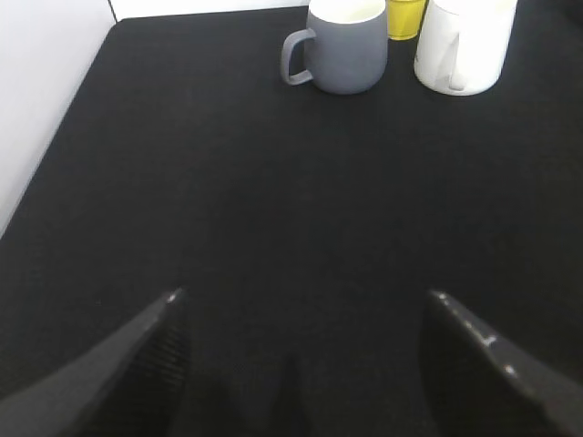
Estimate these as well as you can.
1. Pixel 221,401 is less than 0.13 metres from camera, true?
no
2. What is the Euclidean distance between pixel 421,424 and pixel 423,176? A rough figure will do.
around 0.21 metres
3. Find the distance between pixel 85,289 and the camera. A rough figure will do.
around 0.34 metres
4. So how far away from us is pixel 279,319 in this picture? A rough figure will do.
around 0.31 metres
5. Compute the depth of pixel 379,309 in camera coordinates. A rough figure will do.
around 0.31 metres
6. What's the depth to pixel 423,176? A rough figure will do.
around 0.39 metres
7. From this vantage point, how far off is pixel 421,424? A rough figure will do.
around 0.26 metres
